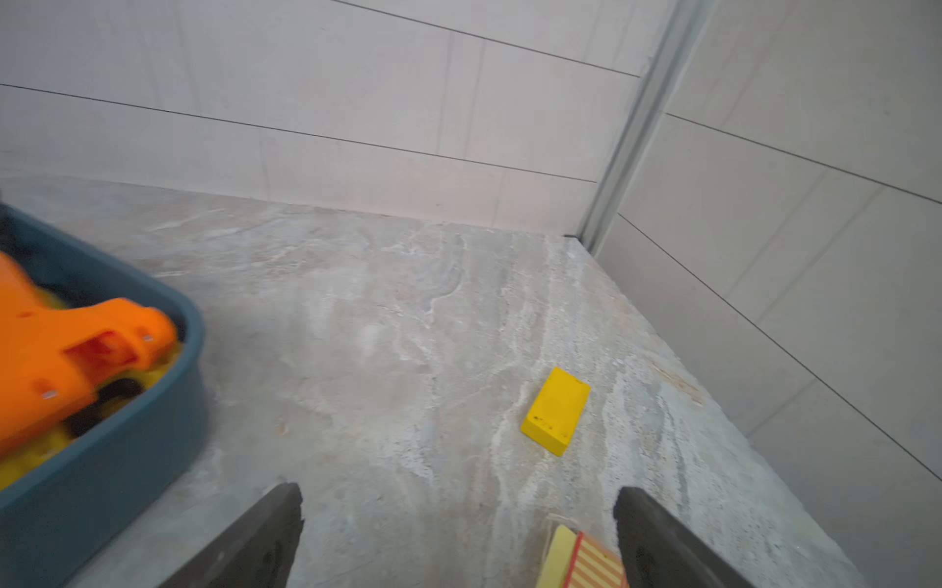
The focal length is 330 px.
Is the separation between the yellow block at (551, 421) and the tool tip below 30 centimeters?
Yes.
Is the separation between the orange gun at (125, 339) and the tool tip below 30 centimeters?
Yes.
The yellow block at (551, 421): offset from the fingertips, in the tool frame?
Right: 6.2 centimeters, down: 7.4 centimeters, forward: 10.6 centimeters.
